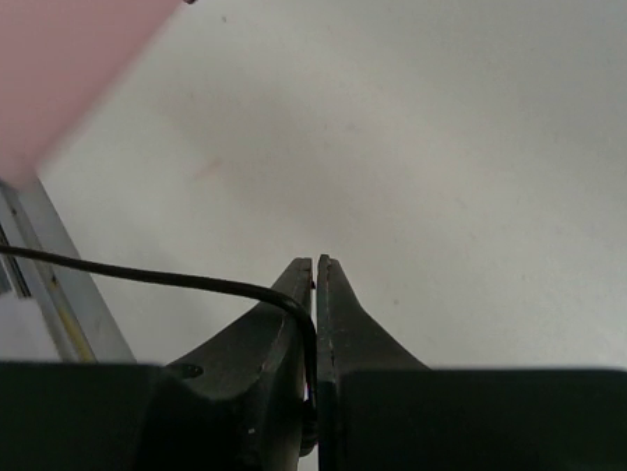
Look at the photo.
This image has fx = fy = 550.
Operator: Find the distance between the spot at pixel 355,344 and the camera. A rough figure will do.
Robot: about 9 cm
Operator: Estimate depth: the spot at pixel 559,193. A rough figure will do.
Robot: about 32 cm
Operator: Which is further into the scene, the spot at pixel 549,322 or the spot at pixel 240,144?
Robot: the spot at pixel 240,144
Operator: camera to the spot at pixel 226,193 distance pls
A rough figure will do.
Robot: about 38 cm
